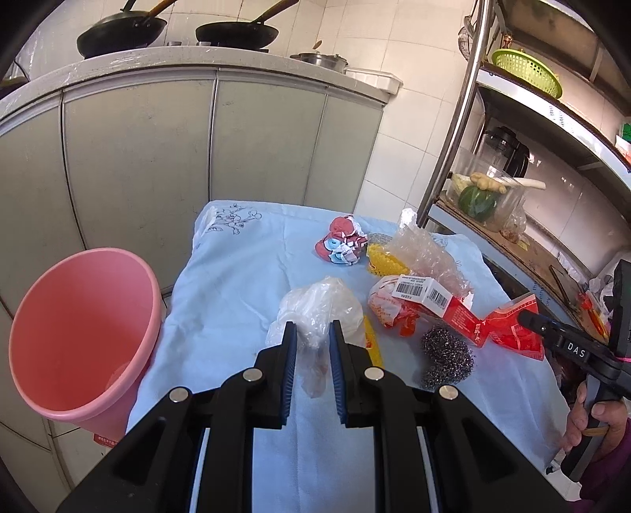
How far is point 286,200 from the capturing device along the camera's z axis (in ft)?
2.885

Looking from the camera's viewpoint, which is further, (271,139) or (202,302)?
(271,139)

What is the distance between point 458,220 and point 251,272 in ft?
1.672

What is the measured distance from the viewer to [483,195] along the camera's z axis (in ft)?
1.517

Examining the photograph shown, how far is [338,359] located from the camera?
0.294 feet

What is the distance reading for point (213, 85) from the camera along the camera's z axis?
0.438 meters

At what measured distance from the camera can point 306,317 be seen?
130mm

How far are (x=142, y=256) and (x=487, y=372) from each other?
0.814m

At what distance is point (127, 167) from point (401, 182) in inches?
40.94

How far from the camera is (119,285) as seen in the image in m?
0.246

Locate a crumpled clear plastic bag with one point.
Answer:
(319,308)

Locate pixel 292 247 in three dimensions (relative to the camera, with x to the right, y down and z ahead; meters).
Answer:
(-0.029, -0.027, 0.325)

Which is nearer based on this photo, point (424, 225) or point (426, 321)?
point (426, 321)

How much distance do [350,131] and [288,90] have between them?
1.189 feet

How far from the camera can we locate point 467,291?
196 millimetres

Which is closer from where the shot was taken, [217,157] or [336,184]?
[217,157]

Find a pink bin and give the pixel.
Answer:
[75,336]

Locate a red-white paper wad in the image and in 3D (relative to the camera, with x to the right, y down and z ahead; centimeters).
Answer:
[340,240], at (3.3, -3.3, 29.6)

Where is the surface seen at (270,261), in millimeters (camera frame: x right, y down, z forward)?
(-53, -7, 294)

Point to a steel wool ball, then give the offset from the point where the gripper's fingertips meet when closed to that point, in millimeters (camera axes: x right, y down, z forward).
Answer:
(447, 357), offset (124, 48, 59)

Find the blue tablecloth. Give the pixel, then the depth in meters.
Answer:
(245, 284), 0.255 meters

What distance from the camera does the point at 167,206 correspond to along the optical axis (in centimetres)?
56.4
